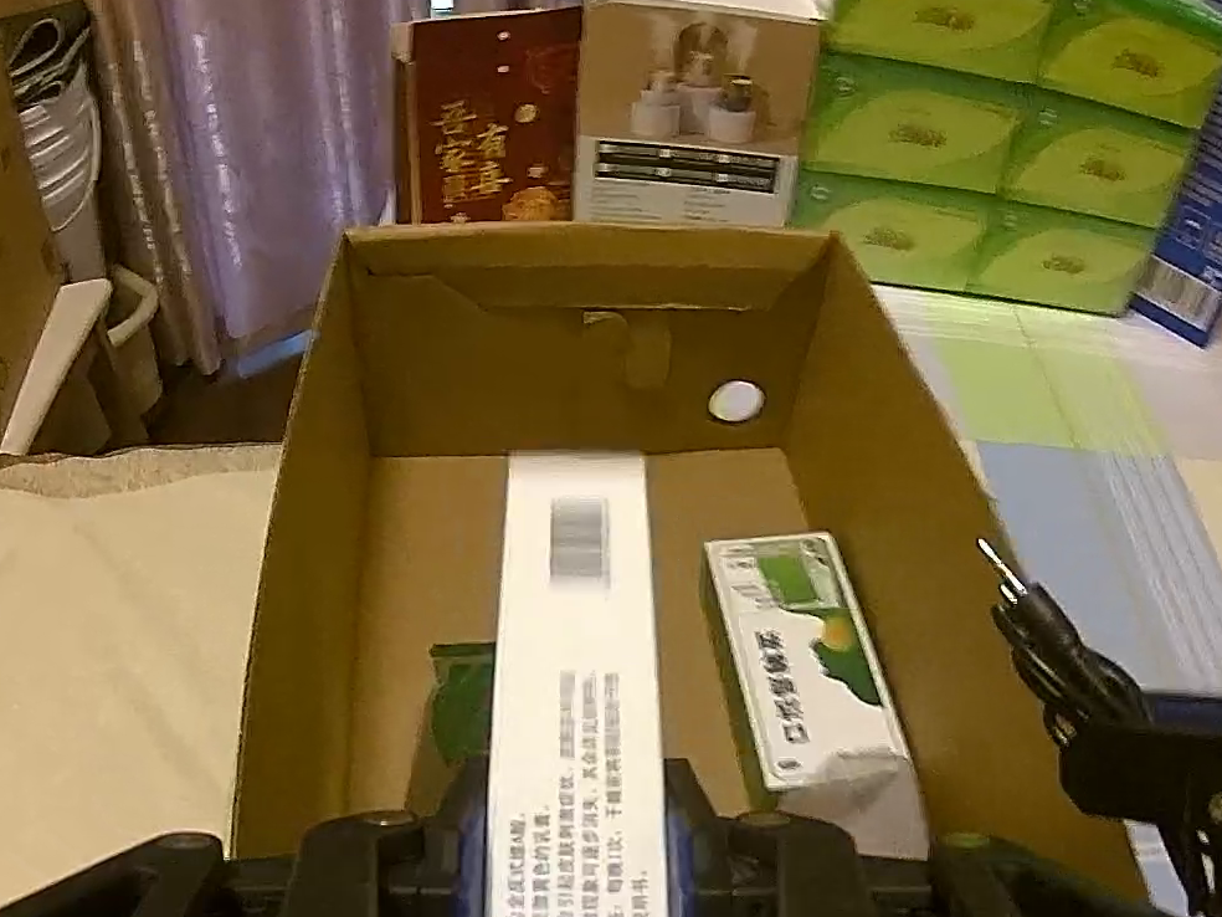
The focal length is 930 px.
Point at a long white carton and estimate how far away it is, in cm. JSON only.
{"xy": [578, 707], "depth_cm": 13.6}
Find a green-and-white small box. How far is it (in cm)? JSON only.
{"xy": [799, 670], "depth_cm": 34.1}
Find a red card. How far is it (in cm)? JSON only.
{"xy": [488, 123], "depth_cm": 48.4}
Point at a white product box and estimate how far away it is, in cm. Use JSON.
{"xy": [687, 98], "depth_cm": 47.9}
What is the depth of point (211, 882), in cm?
8.9
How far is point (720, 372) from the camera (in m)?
0.422
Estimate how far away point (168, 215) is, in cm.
138.4
